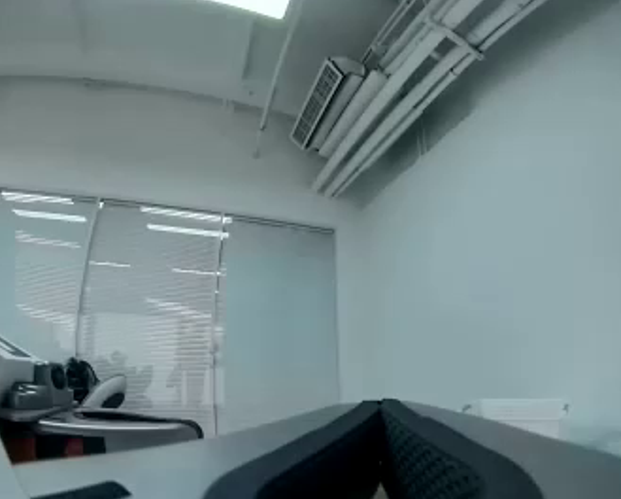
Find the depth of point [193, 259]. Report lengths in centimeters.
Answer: Roughly 243 cm.
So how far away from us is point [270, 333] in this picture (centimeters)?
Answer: Roughly 244 cm.
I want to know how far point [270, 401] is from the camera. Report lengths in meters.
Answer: Roughly 2.26 m.
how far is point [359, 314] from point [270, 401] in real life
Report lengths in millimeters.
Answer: Roughly 1123 mm.
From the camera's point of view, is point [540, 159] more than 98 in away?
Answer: No.
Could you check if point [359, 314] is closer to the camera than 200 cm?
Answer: No.
